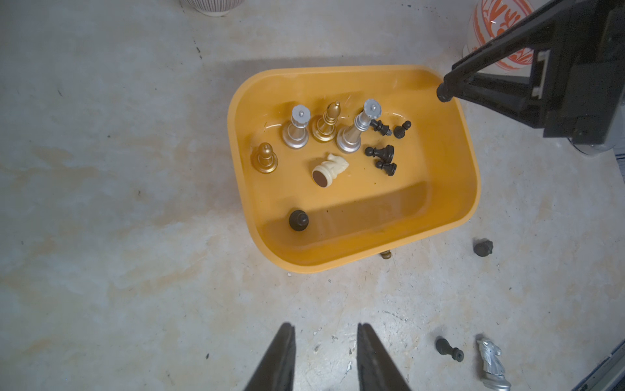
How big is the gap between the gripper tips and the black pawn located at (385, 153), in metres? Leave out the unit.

0.214

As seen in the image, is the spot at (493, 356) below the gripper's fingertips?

yes

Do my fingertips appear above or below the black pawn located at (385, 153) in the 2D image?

below

